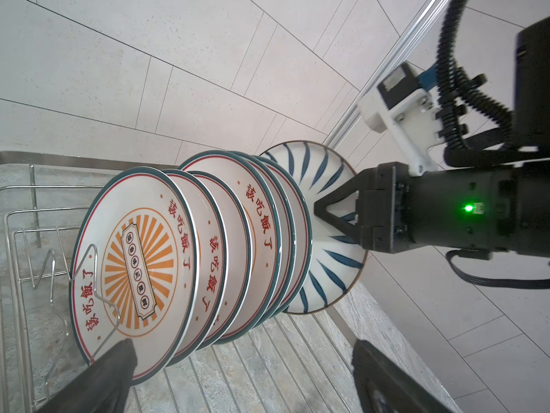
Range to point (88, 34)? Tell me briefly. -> Around 29.7 cm.
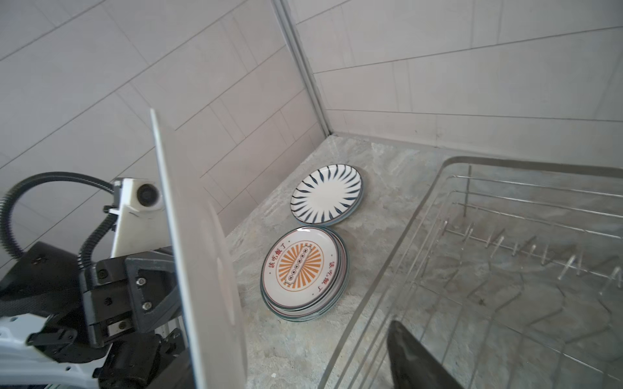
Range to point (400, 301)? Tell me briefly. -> Around 36.7 cm.
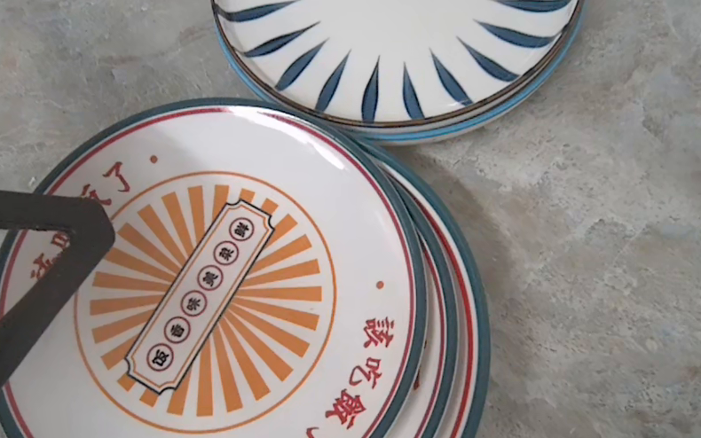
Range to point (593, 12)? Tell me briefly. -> Around 35.2 cm.
